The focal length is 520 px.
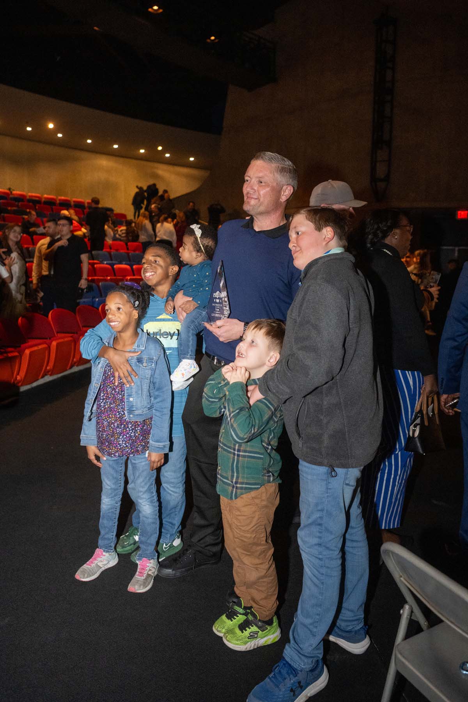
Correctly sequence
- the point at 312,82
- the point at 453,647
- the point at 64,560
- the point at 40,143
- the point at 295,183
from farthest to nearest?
the point at 40,143 > the point at 312,82 > the point at 64,560 > the point at 295,183 > the point at 453,647

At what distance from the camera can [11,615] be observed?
2.01 m

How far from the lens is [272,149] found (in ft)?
45.1

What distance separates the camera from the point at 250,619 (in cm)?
192

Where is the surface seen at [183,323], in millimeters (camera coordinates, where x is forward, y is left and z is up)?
(2336, 228, 123)

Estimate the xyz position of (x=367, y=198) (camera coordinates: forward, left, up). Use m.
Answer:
(11.78, -3.01, 3.45)

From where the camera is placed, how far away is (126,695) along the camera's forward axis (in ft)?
5.43

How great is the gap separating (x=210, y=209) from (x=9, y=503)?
10623mm

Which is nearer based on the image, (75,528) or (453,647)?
(453,647)

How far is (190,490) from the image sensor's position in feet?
10.8

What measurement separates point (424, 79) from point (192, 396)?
1127 cm

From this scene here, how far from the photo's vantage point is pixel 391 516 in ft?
8.13

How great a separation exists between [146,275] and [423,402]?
1411 millimetres

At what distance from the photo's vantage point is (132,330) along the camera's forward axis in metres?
2.19

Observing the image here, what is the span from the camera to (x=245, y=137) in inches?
574

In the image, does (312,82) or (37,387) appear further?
(312,82)

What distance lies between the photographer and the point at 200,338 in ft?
18.3

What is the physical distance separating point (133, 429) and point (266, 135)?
13.3 meters

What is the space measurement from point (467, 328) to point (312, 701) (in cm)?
158

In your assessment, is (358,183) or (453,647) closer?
(453,647)

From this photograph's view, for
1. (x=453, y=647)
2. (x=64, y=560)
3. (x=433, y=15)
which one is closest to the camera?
(x=453, y=647)

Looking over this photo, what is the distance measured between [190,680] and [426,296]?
4.00 m

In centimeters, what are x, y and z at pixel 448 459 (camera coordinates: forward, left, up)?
(393, -162, -82)
